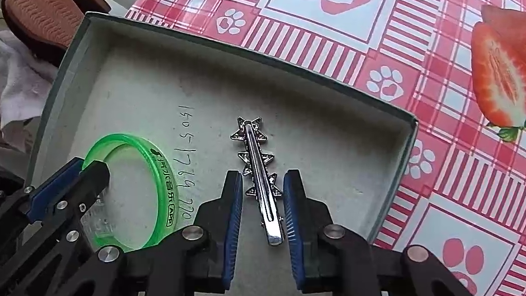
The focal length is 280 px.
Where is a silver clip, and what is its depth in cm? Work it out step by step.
Location: (264, 188)
Edge pixels: (244, 119), (278, 244)
Span in pixels = √((278 - 244)² + (244 - 119)²) = 130 px
True span ≈ 6.2 cm
Distance = focal length × true span / span in pixels = 280 × 6.2 / 130 = 13.4 cm
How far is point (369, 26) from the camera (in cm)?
13.7
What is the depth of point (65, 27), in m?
0.337
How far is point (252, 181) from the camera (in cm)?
13.3
